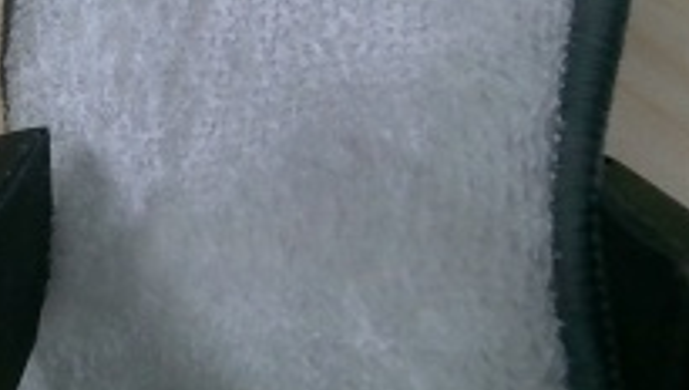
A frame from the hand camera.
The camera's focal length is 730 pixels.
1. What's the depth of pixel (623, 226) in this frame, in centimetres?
About 8.3 cm
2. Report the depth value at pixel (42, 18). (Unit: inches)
About 3.9 in
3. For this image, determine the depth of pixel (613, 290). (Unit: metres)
About 0.085 m
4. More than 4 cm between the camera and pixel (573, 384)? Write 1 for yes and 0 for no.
1
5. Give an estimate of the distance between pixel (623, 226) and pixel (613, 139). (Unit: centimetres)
About 5.2 cm
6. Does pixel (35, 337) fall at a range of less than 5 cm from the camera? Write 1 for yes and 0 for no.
0
